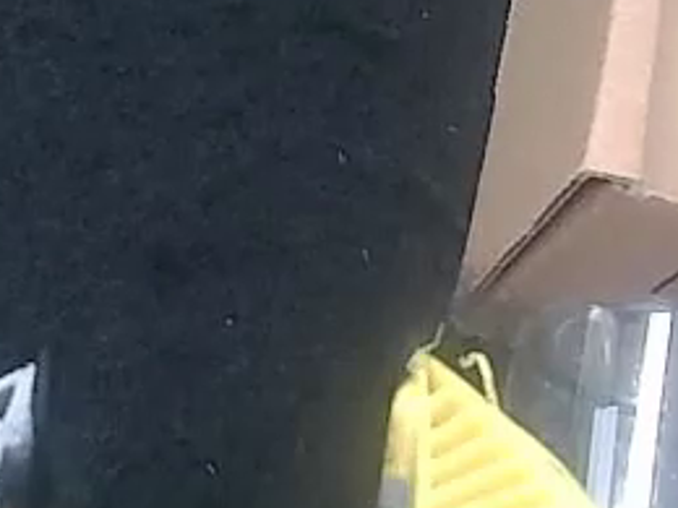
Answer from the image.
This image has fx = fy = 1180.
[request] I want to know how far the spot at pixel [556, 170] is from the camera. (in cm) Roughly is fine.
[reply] 18 cm
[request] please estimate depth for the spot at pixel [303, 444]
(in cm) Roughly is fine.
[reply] 19 cm
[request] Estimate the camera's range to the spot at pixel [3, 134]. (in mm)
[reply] 200 mm
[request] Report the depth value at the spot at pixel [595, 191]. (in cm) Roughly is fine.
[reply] 17 cm
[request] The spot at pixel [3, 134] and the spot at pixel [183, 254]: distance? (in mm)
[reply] 38 mm
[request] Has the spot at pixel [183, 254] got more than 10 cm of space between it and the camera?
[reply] yes
